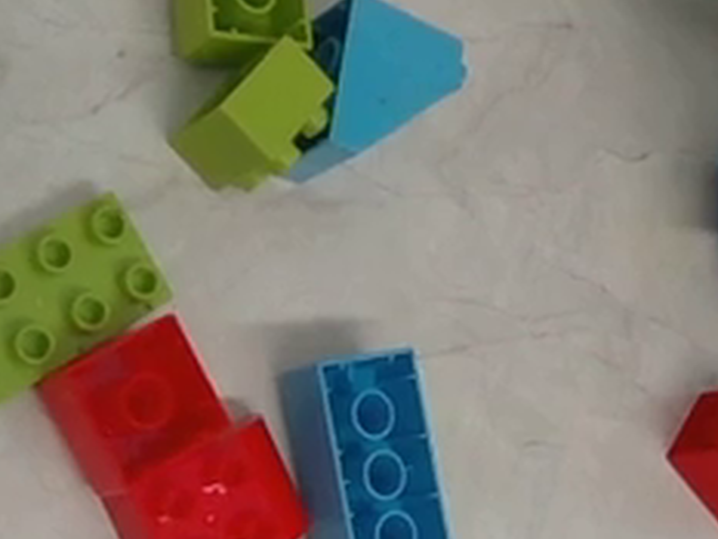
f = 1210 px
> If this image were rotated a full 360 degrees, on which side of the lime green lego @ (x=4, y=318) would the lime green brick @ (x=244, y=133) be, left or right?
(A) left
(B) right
B
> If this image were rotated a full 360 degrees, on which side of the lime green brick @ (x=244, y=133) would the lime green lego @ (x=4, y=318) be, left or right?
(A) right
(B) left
B
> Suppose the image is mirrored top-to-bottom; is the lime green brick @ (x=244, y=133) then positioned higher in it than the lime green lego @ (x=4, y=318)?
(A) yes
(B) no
B
